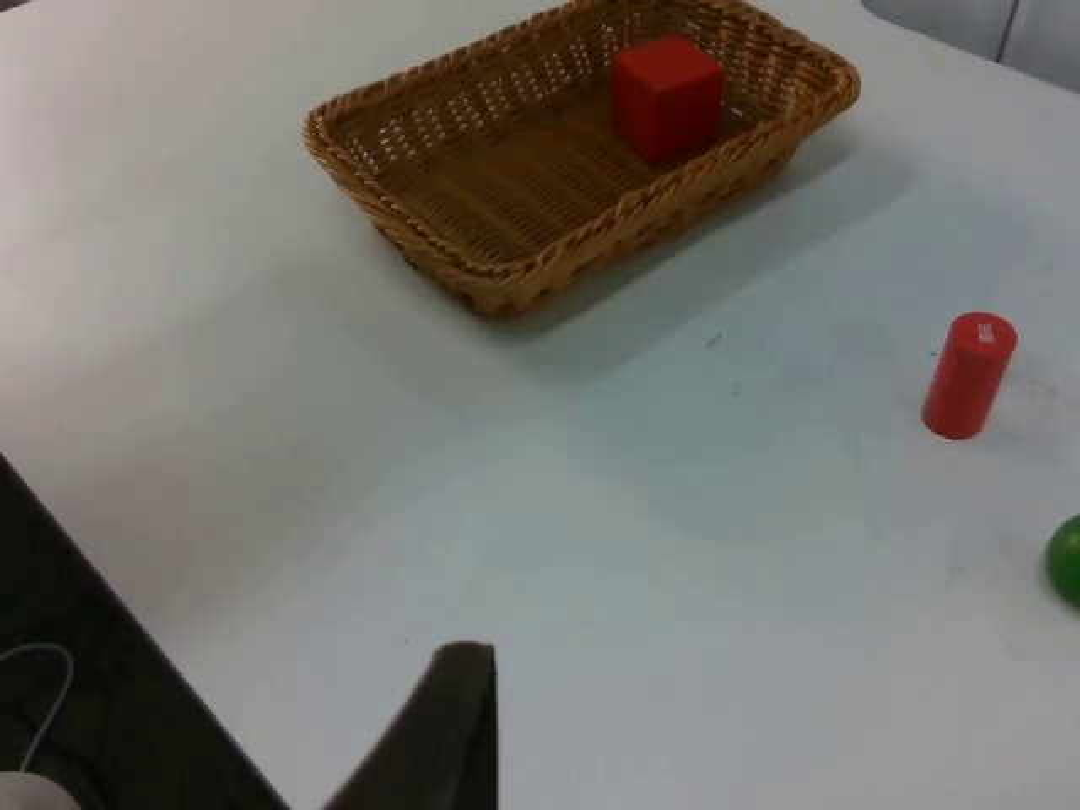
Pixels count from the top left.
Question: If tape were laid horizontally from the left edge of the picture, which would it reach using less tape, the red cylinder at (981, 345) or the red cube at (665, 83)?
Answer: The red cube

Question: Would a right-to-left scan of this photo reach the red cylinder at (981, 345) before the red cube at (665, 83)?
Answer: Yes

